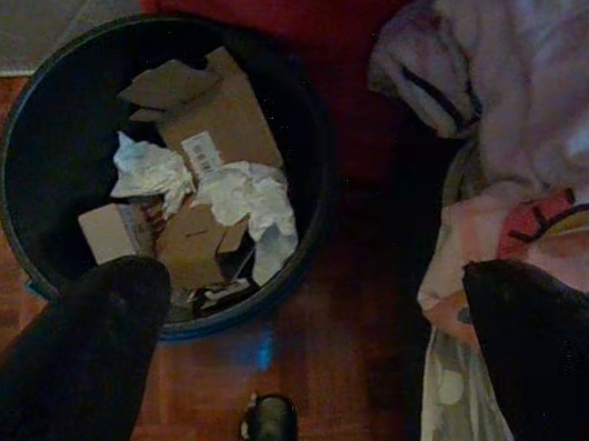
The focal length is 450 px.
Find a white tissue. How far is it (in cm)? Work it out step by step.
Pixel: (151, 170)
Edges: (113, 162), (189, 192)
Size in pixels = sqrt((189 - 113)**2 + (192 - 162)**2) = 82 px
Physical size ~ 9.1 cm
Distance from the camera = focal length * physical size / size in pixels = 450 * 9.1 / 82 = 49.9 cm
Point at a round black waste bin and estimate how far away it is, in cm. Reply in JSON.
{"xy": [58, 144], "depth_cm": 44.2}
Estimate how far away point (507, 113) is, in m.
0.292
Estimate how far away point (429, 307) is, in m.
0.297
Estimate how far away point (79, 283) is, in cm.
7.9
